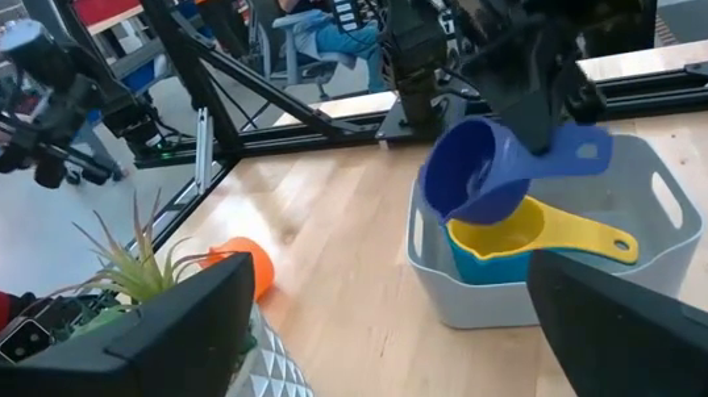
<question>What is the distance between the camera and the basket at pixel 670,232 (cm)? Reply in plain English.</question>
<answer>Somewhere near 31.3 cm.</answer>
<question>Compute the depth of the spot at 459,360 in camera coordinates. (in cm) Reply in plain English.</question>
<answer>Its depth is about 33.1 cm.</answer>
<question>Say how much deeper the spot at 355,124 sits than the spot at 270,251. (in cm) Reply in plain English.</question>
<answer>18.9 cm more distance.</answer>
